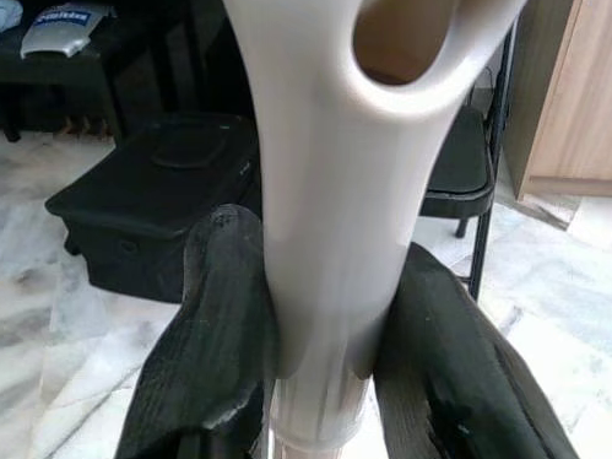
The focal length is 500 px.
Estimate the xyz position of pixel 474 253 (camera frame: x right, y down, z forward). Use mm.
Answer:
(299, 42, 907)

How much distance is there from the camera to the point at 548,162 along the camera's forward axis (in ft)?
4.150

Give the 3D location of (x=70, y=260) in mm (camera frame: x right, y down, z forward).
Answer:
(-585, 77, 1209)

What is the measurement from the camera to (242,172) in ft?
3.605

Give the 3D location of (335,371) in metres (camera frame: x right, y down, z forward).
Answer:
(0.005, 0.025, 0.088)

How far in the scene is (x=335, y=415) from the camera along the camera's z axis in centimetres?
10.3

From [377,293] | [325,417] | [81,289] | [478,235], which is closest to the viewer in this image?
[377,293]

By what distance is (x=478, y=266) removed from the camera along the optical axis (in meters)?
0.903

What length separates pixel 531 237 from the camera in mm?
1232

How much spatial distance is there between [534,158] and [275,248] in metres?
1.336

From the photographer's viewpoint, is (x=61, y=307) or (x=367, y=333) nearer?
(x=367, y=333)

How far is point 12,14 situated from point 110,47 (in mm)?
313

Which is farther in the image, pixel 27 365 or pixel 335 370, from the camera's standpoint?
pixel 27 365

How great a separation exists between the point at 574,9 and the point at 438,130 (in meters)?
1.203

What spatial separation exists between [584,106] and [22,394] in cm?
134.4

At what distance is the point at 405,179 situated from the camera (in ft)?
0.211

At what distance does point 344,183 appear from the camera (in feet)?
0.204

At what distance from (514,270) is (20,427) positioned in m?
1.058

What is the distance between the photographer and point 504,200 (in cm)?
134.7

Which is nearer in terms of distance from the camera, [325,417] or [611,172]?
[325,417]

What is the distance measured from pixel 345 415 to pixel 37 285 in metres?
1.230

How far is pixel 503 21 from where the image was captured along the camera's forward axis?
7.3cm

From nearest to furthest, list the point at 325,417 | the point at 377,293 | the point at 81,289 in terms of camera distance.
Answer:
the point at 377,293 → the point at 325,417 → the point at 81,289
